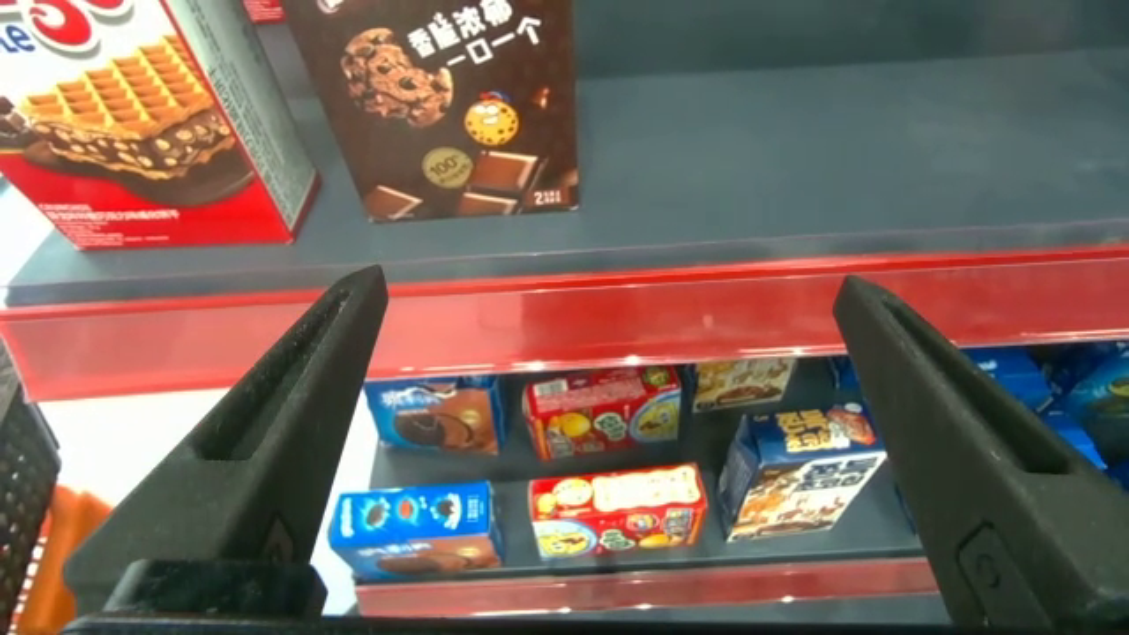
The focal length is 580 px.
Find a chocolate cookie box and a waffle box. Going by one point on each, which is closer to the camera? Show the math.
Chocolate cookie box: at (410, 531), depth ≈ 44.8 cm
Waffle box: at (154, 152), depth ≈ 19.2 cm
Compare the depths: 19.2 < 44.8
Answer: waffle box
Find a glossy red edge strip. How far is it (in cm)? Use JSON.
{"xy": [895, 575], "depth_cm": 49.9}
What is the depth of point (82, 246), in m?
0.216
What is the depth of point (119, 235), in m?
0.214
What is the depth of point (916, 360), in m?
0.099
